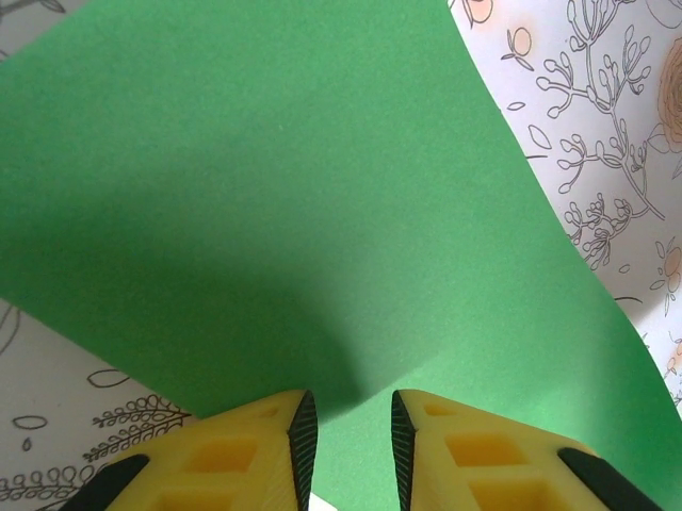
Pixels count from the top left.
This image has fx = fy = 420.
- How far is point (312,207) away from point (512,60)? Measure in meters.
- It's about 0.07 meters.
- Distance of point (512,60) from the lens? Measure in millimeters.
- Roughly 106 millimeters.
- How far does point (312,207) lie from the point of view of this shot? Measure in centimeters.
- Maybe 8 centimeters.
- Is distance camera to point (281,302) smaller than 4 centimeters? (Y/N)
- N
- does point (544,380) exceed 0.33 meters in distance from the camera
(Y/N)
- N
